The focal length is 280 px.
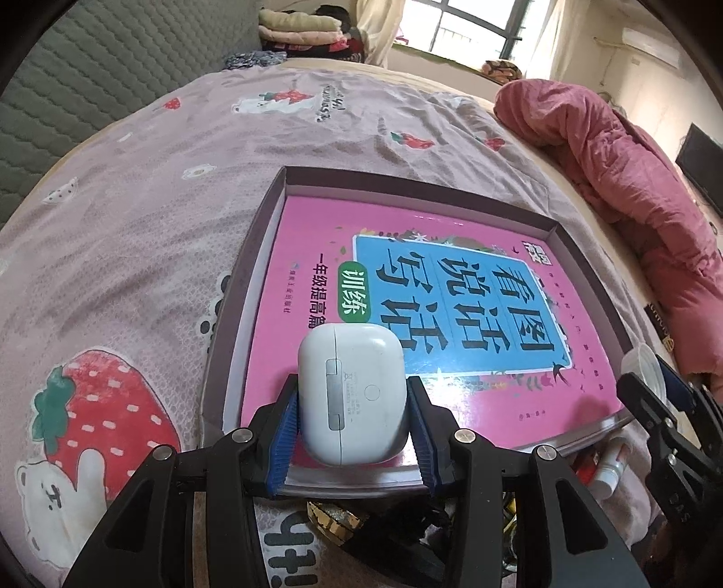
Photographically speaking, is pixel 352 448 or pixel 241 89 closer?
pixel 352 448

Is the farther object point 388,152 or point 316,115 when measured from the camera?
point 316,115

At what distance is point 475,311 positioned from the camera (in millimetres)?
181

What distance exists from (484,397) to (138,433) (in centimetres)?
18.9

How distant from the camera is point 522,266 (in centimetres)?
22.8

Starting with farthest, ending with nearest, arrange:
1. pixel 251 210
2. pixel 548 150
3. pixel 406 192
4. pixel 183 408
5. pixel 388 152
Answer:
pixel 548 150 > pixel 388 152 > pixel 406 192 > pixel 251 210 > pixel 183 408

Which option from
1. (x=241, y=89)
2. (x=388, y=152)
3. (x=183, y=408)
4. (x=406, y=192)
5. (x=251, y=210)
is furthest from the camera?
(x=241, y=89)

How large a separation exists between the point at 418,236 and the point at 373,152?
17.2 cm

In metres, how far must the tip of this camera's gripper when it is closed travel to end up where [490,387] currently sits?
0.083

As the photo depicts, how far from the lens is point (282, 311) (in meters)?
0.157

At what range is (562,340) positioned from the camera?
181mm

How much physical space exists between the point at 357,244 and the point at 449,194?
0.110m

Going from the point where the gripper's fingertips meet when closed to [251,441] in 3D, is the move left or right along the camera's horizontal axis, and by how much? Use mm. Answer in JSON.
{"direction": "left", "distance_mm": 31}

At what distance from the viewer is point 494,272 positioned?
8.36 inches

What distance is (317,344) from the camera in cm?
10.5

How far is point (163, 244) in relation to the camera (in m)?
0.166

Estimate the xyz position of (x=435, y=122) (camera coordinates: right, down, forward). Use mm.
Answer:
(150, -360, 431)

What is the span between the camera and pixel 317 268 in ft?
0.596

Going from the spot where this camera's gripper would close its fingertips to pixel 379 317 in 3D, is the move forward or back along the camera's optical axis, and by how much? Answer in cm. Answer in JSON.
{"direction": "forward", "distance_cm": 3.6}

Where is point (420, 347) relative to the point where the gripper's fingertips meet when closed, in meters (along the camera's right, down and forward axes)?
(0.037, -0.013, 0.027)

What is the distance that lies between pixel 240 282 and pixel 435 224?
0.177 meters

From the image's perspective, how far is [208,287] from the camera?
6.30 inches

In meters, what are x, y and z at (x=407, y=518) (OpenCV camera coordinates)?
(0.024, 0.097, 0.103)

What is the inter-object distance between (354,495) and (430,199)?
23.7 cm

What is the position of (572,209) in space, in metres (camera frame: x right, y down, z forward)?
(0.357, -0.167, 0.339)

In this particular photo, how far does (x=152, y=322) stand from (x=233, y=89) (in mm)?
578

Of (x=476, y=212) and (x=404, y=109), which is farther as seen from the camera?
(x=404, y=109)
